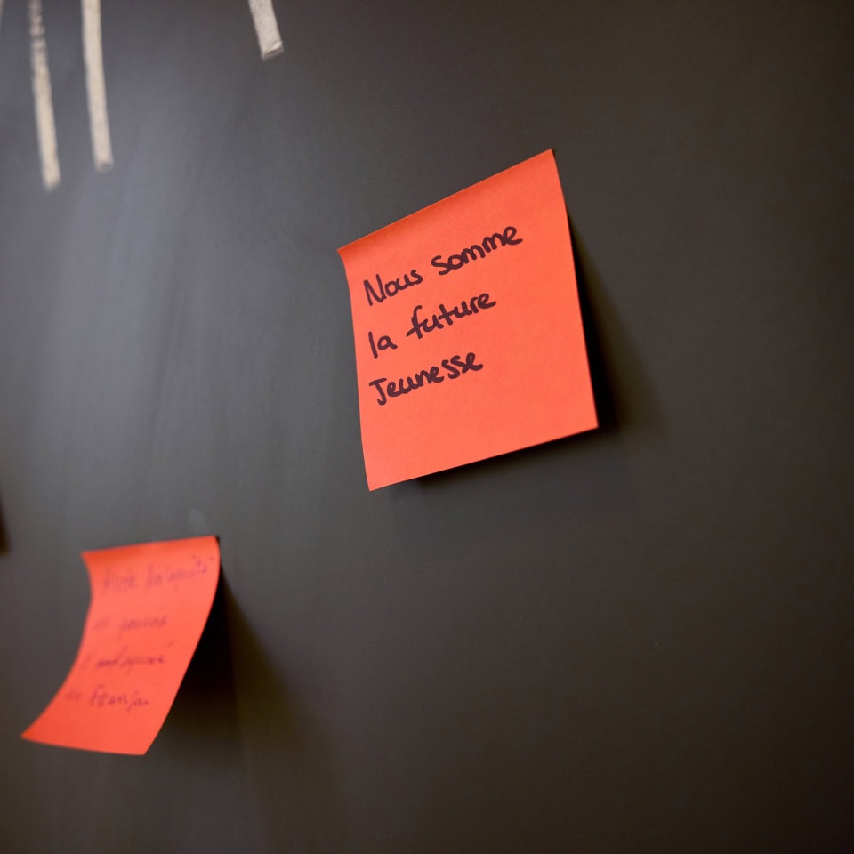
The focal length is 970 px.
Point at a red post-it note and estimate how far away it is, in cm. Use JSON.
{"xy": [470, 327], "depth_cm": 26.3}
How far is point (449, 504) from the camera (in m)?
0.271
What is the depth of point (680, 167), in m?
0.240
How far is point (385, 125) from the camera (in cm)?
28.5
